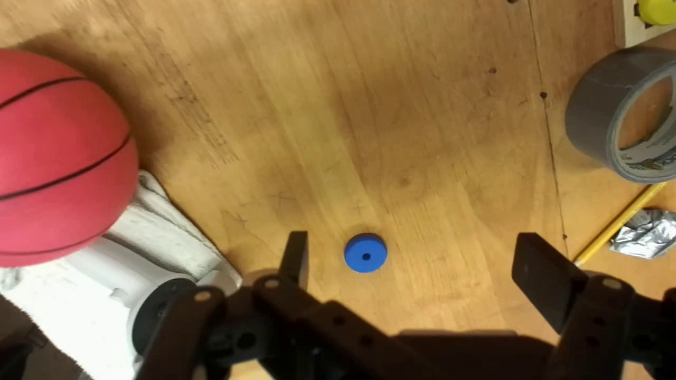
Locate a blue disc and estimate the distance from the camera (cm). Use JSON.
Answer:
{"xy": [365, 252], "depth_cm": 33.5}

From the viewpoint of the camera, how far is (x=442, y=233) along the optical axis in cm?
34.5

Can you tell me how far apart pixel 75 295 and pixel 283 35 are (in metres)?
0.278

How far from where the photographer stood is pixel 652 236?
0.344 metres

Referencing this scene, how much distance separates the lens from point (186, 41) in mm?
255

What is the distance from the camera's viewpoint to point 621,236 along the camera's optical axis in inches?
13.90

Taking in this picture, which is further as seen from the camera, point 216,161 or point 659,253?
point 659,253

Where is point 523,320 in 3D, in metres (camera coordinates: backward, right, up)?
(-0.407, 0.193, -0.135)

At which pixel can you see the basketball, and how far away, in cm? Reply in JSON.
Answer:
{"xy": [58, 163], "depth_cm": 19.9}

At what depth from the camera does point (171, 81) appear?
0.266 m

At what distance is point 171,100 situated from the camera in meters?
0.271

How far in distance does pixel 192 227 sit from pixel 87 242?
0.084m

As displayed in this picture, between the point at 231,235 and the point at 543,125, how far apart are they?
0.268 metres

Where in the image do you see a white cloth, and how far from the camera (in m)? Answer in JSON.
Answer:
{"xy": [74, 311], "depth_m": 0.338}

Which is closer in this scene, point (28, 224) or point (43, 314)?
point (28, 224)

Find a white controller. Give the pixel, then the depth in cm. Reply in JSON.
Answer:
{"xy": [145, 288], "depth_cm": 29.4}

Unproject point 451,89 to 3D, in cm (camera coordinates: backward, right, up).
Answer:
(-28.6, 8.3, 7.6)

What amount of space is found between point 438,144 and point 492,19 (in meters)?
0.094

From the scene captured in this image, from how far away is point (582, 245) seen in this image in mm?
367

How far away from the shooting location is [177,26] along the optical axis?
0.822 ft

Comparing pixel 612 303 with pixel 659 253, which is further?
pixel 659 253
